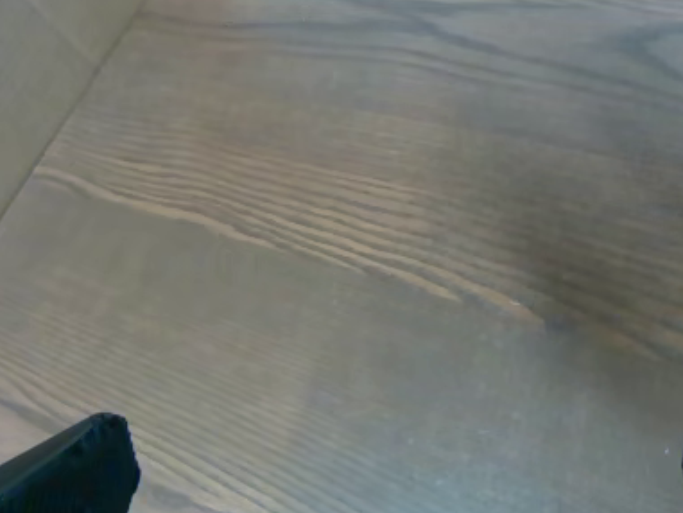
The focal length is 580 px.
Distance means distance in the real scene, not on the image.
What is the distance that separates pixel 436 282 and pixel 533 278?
0.228 ft

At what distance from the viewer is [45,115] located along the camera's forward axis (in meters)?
0.606

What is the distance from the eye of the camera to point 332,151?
50.1 centimetres

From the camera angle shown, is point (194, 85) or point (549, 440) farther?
point (194, 85)

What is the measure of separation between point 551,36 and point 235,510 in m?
0.446

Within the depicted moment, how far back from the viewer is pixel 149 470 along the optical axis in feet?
1.437

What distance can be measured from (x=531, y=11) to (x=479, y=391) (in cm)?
33.7

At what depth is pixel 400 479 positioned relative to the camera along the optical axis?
38.0 centimetres

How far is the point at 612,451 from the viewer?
1.137 feet

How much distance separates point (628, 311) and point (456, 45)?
27.6 cm

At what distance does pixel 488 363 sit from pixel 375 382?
80 millimetres

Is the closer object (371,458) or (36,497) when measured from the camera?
(36,497)

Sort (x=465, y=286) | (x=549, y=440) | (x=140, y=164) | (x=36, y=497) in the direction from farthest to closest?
(x=140, y=164), (x=465, y=286), (x=549, y=440), (x=36, y=497)

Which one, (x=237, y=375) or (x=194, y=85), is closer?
(x=237, y=375)

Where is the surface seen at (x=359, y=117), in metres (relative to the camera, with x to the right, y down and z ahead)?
(0.017, -0.122, 0.508)

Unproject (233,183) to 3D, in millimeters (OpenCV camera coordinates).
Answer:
(-93, -64, 520)

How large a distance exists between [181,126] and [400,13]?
0.770 feet

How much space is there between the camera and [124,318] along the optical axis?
498 mm

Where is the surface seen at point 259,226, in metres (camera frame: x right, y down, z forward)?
(-0.067, -0.025, 0.493)

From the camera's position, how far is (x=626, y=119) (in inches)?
16.88

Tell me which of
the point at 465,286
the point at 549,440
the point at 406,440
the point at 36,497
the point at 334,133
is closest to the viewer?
the point at 36,497

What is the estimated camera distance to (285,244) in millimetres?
478

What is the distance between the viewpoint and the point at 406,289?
0.430 meters
